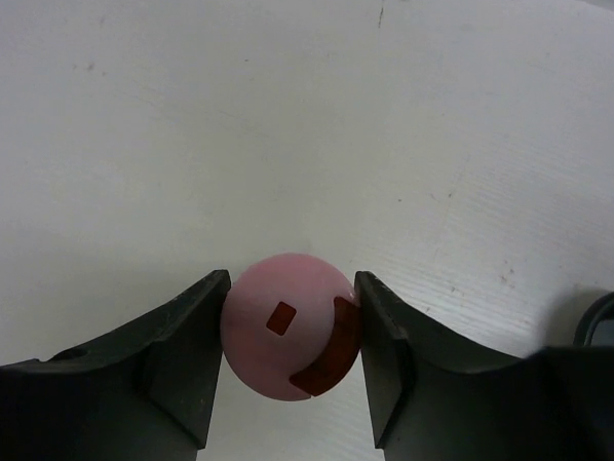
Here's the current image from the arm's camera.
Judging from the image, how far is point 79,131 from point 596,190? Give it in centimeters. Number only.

33.2

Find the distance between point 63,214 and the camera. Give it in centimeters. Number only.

24.4

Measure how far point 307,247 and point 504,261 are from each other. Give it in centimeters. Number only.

12.0

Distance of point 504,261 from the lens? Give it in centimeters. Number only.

24.3

